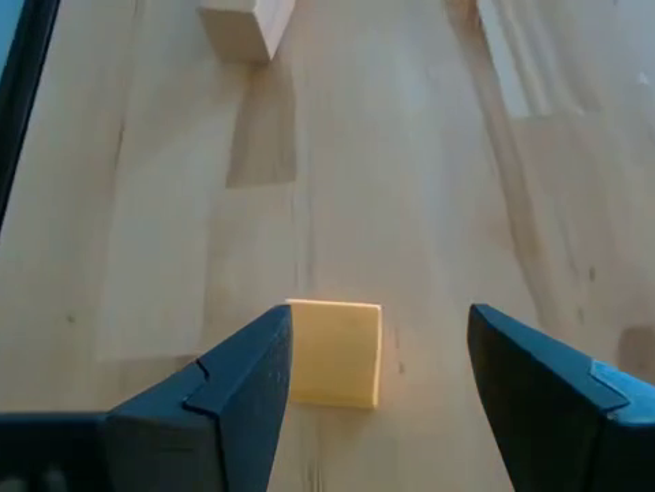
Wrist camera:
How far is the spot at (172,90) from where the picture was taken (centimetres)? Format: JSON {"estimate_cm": 22.1}
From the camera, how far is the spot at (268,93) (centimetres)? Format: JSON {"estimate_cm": 21.3}
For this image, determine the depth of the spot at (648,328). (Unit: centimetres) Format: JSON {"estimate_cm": 15.2}
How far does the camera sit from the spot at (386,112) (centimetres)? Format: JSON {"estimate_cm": 20.1}
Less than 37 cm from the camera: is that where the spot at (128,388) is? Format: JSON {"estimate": true}
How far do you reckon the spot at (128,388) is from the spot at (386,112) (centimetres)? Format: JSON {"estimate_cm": 15.5}
